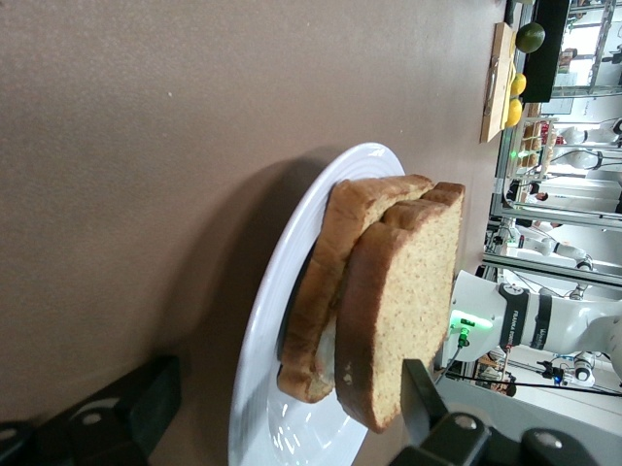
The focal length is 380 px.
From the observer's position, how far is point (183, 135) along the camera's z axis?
0.441ft

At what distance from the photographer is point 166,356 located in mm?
144

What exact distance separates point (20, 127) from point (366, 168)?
5.78 inches

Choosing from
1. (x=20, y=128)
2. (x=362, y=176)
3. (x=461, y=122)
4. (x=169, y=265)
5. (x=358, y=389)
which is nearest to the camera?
(x=20, y=128)

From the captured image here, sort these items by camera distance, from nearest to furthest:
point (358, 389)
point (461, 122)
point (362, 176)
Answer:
1. point (358, 389)
2. point (362, 176)
3. point (461, 122)

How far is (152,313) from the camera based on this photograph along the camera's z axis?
136 mm

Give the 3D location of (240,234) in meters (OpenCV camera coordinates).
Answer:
(-0.033, -0.001, 0.172)

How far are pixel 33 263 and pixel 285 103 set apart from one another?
12.7 cm

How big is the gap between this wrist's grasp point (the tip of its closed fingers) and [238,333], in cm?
3.6

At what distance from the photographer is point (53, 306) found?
0.346ft

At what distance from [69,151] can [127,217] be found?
26mm

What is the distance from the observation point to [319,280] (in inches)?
7.17

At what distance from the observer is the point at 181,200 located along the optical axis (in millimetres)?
139

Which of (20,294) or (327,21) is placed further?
(327,21)

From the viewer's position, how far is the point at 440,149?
1.644 feet

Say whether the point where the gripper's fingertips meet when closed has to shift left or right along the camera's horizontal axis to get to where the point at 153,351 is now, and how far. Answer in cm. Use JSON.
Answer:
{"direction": "left", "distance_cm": 4.9}

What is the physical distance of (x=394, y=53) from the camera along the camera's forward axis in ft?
0.982

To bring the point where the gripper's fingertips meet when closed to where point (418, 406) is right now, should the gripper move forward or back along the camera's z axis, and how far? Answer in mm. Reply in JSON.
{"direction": "back", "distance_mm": 40}

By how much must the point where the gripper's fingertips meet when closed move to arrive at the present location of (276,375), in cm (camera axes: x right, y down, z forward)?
(-1.1, 1.5, 4.7)

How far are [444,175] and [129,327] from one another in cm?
50.6

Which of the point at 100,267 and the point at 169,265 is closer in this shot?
the point at 100,267

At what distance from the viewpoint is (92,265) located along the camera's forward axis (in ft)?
0.372

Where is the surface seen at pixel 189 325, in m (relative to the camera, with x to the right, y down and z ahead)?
(-0.051, 0.036, 0.153)

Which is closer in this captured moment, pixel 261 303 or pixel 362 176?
pixel 261 303

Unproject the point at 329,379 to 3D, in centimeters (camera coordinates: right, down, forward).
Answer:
(0.9, 8.1, 21.4)

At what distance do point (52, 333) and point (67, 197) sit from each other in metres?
0.039

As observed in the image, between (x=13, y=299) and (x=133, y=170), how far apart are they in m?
0.049
